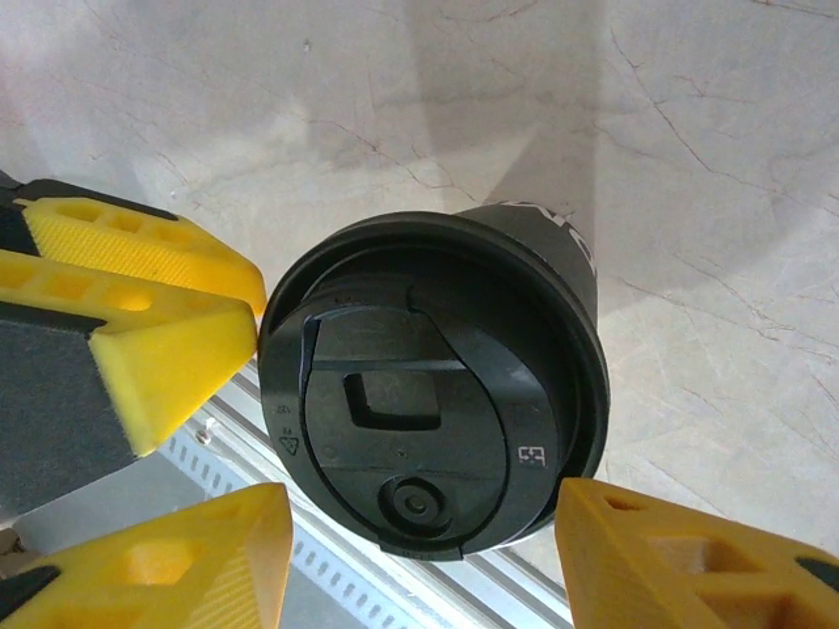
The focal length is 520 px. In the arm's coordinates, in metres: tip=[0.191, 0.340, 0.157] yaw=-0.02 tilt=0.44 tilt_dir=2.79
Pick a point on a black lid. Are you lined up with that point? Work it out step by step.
Black lid: pixel (421, 380)
Going straight down, the gripper lands at: (459, 452)
Offset right in the image ≈ -0.007 m
Offset up in the image ≈ 0.017 m
Image right, in the arm's axes = (cos(yaw), sin(yaw)) = (cos(-0.02), sin(-0.02)) = (1.000, -0.020)
Image up, in the arm's axes = (-sin(yaw), cos(yaw)) = (0.020, 1.000)
Move = offset right * image right + offset up * image up = -0.007 * (1.000, -0.020) + 0.017 * (0.020, 1.000) = (-0.007, 0.017) m
Target = tip + move = (0.191, 0.340) + (-0.007, 0.017) = (0.184, 0.357) m
Length of the move = sqrt((-0.007)^2 + 0.017^2) = 0.018 m
Lined up (within 0.02 m)? 0.018 < 0.02, so yes
